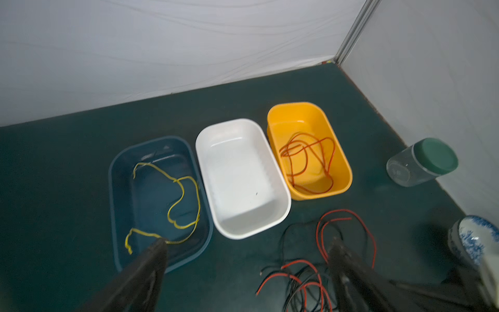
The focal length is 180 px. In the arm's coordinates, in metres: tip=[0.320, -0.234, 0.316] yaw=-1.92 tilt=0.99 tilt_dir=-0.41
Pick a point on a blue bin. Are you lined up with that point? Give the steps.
Blue bin: at (143, 197)
Spot straight below the gripper: (229, 256)
Error right in the image ≈ -0.199 m
Error up in the image ≈ 0.108 m
Image right, in the arm's axes = (cos(yaw), sin(yaw)) = (cos(-1.92), sin(-1.92)) = (-0.342, -0.940)
Image up, in the arm's axes = (-sin(yaw), cos(yaw)) = (0.940, -0.342)
Move = error right · image right + error up · image up = -0.199 · (-0.342, -0.940) + 0.108 · (0.940, -0.342) = (0.170, 0.150) m
Target = tip + move = (0.320, -0.234) + (0.170, 0.150) = (0.490, -0.084) m
Length of the move = √(0.170² + 0.150²) = 0.227 m
Lined up (within 0.02 m)? 0.227 ≥ 0.02, so no
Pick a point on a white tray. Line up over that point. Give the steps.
White tray: at (245, 184)
Spot straight below the gripper: (229, 256)
Error right in the image ≈ 0.032 m
Error up in the image ≈ 0.145 m
Image right, in the arm's axes = (cos(yaw), sin(yaw)) = (cos(-1.92), sin(-1.92)) = (-0.342, -0.940)
Image up, in the arm's axes = (-sin(yaw), cos(yaw)) = (0.940, -0.342)
Move = error right · image right + error up · image up = 0.032 · (-0.342, -0.940) + 0.145 · (0.940, -0.342) = (0.125, -0.080) m
Target = tip + move = (0.320, -0.234) + (0.125, -0.080) = (0.445, -0.314) m
Length of the move = √(0.125² + (-0.080)²) = 0.148 m
Lined up already (within 0.02 m)? 0.148 ≥ 0.02, so no
